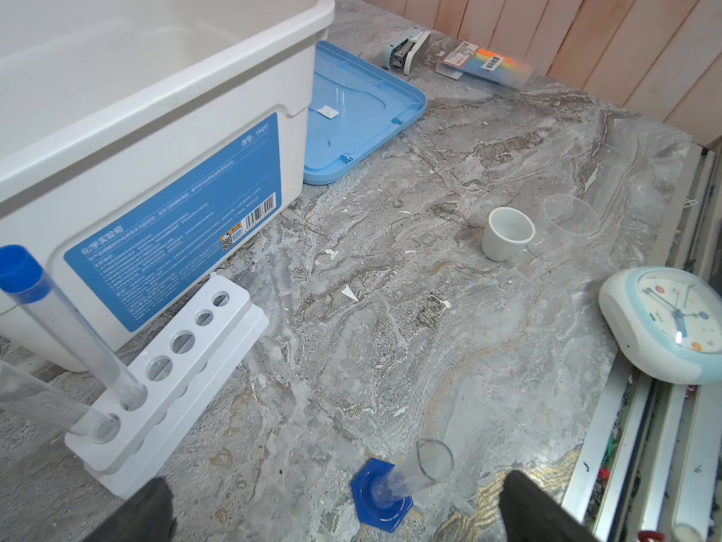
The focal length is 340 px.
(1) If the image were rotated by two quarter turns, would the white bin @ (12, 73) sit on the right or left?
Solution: Right
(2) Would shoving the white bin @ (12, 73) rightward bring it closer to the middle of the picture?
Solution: Yes
